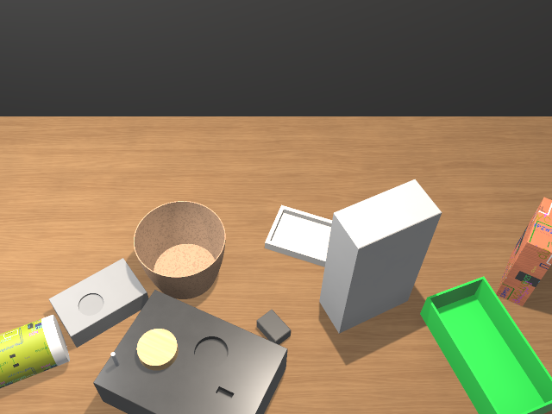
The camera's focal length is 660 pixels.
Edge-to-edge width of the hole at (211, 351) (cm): 4
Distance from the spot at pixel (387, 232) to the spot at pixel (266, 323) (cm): 24
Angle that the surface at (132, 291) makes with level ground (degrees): 0
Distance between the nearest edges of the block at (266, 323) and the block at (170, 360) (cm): 2
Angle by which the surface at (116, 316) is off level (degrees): 89
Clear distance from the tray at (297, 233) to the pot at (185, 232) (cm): 7
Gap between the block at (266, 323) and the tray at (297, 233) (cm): 10
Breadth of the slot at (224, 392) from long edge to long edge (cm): 1
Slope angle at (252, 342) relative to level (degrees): 0
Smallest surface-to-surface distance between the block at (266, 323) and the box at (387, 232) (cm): 6
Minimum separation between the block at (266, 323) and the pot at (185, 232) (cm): 8
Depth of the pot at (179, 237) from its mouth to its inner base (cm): 9
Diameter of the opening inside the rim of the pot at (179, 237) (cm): 12
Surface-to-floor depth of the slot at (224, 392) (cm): 1
